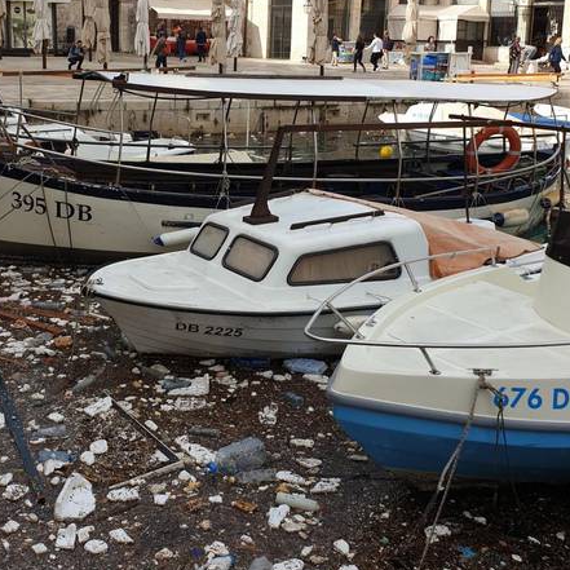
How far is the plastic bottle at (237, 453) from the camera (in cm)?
491.0
